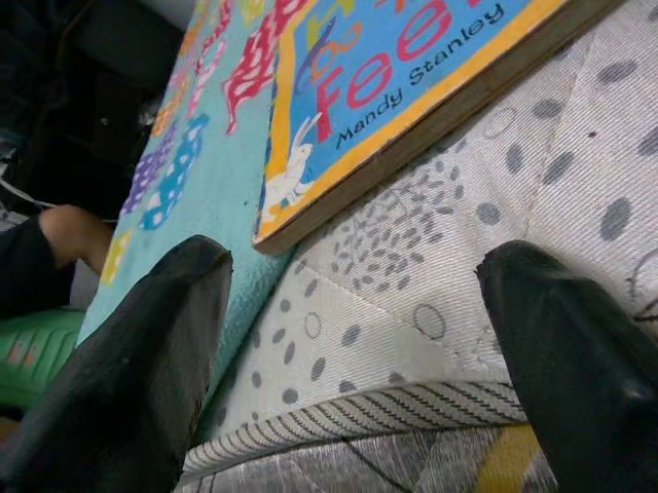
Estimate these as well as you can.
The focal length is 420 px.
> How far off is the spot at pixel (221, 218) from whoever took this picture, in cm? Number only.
27.7
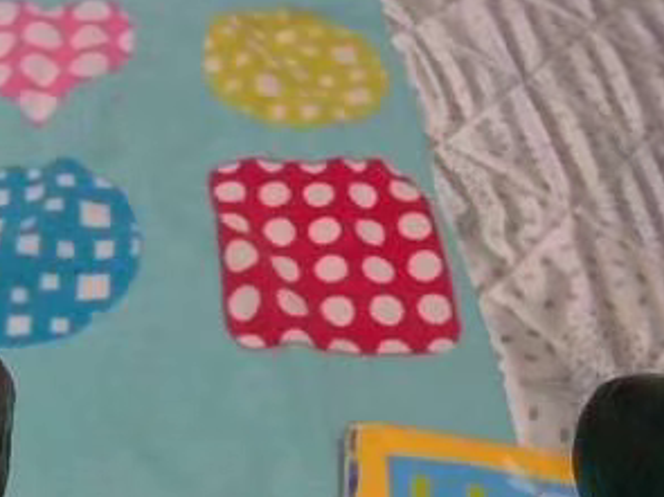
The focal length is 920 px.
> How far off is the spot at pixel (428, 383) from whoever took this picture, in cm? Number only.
48.8
